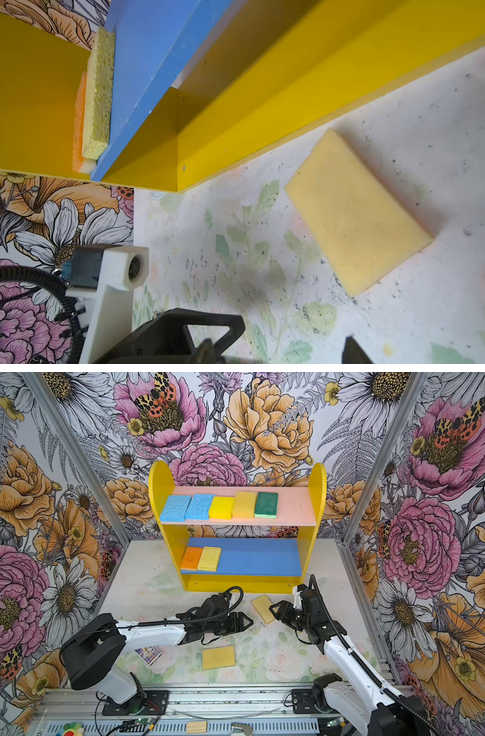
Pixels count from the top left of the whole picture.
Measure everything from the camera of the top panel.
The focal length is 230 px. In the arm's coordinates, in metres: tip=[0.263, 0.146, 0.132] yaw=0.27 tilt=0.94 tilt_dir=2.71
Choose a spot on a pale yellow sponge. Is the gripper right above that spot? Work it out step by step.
Pale yellow sponge: pixel (355, 212)
Going straight down, the gripper lands at: (392, 296)
Offset right in the image ≈ -0.020 m
Offset up in the image ≈ 0.060 m
Image right, in the arm's axes = (cos(yaw), sin(yaw)) = (cos(0.27), sin(0.27)) = (0.964, 0.267)
Image up, in the arm's axes = (-sin(yaw), cos(yaw)) = (-0.267, 0.964)
Move = offset right × image right + offset up × image up = -0.020 × (0.964, 0.267) + 0.060 × (-0.267, 0.964) = (-0.035, 0.052) m
Goal = tip + move = (0.263, 0.146) + (-0.035, 0.052) = (0.228, 0.198) m
Length of the move = √((-0.035)² + 0.052²) = 0.063 m
Lined up (within 0.02 m)? 0.063 ≥ 0.02, so no
